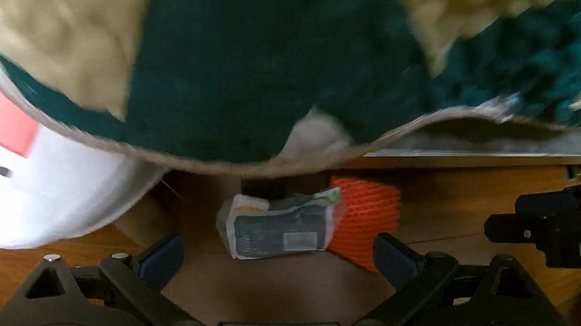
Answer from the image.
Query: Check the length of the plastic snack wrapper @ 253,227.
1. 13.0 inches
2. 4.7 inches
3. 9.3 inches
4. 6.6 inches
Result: 2
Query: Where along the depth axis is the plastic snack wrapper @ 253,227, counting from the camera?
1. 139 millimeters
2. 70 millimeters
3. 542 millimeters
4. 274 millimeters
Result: 4
